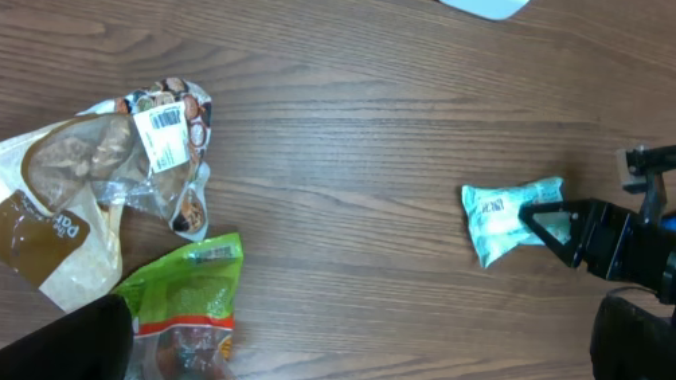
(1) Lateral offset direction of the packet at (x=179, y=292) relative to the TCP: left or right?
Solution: Left
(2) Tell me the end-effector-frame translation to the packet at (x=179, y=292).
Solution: 15.0 cm left, 18.7 cm down and 21.5 cm forward
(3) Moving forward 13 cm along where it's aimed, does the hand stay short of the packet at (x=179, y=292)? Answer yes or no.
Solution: Yes
